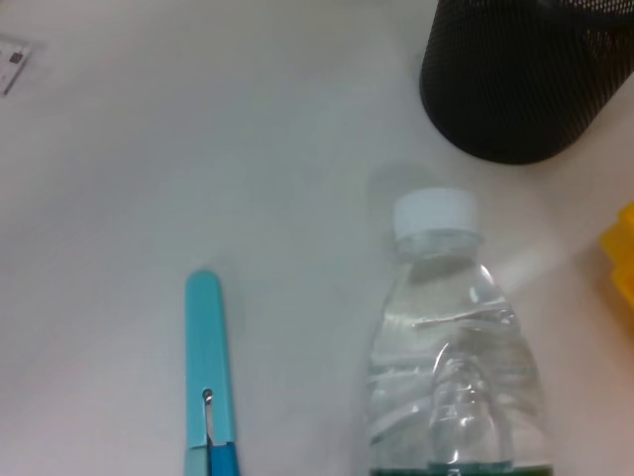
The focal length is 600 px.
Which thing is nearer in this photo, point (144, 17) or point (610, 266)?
point (610, 266)

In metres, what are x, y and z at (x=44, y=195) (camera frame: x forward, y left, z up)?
(0.263, 0.121, 0.019)

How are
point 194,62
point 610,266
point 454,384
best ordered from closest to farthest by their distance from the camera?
1. point 454,384
2. point 610,266
3. point 194,62

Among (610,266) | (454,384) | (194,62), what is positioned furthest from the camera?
(194,62)

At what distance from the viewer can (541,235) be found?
0.252 meters

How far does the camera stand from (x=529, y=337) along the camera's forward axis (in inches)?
9.43

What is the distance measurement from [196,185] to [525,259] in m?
0.143

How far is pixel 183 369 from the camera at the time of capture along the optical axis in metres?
0.240

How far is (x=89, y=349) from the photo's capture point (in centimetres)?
24.3

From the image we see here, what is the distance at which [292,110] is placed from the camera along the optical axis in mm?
272

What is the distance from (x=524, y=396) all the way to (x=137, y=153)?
189 millimetres

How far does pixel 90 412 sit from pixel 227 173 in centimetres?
11.1

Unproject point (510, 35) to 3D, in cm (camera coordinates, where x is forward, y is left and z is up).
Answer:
(19.8, -6.1, 6.7)

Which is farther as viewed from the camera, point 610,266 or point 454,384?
point 610,266

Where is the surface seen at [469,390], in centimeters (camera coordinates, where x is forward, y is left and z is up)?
(21.2, -5.1, -5.3)

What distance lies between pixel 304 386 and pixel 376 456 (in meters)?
0.038

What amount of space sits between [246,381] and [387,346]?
58mm

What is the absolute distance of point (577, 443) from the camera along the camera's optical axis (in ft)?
0.747

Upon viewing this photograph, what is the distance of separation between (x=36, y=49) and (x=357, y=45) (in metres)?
0.151

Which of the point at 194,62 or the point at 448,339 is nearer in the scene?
the point at 448,339

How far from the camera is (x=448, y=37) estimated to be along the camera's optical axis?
0.747 ft

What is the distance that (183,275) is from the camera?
25.1 cm

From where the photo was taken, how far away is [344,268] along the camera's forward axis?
0.250 m
